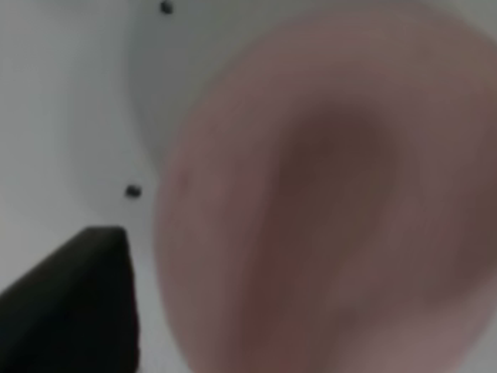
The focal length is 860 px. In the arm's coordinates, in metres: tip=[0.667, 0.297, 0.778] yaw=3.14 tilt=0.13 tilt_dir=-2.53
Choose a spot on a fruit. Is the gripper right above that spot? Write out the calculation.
Fruit: at (349, 207)
Spot straight below the gripper: (369, 158)
Offset right in the picture: about -0.004 m
Offset up in the picture: about -0.009 m
Picture right, in the arm's axes = (cos(yaw), sin(yaw)) = (cos(3.14), sin(3.14)) = (-1.000, 0.002)
Picture up, in the arm's axes = (-sin(yaw), cos(yaw)) = (-0.002, -1.000)
Move = offset right * picture right + offset up * picture up = -0.004 * (-1.000, 0.002) + (-0.009) * (-0.002, -1.000) = (0.004, 0.009) m
Goal = tip + move = (0.667, 0.297) + (0.004, 0.009) = (0.671, 0.306) m
Length of the move = sqrt(0.004^2 + 0.009^2) = 0.010 m
Lined up (within 0.02 m)? 0.010 < 0.02, so yes
